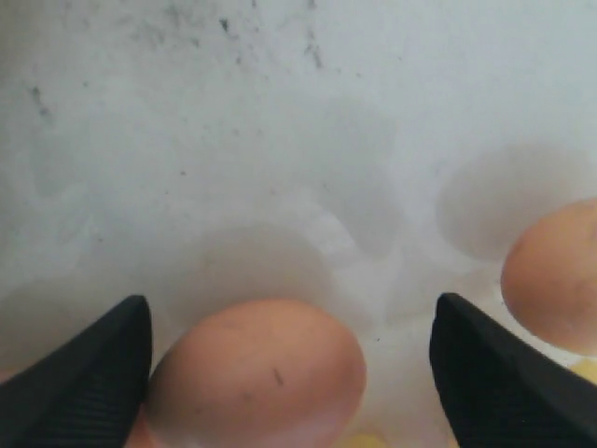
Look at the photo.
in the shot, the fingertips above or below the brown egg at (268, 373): above
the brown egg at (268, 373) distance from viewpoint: 97 mm
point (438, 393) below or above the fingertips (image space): below
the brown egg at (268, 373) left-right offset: left 6 mm
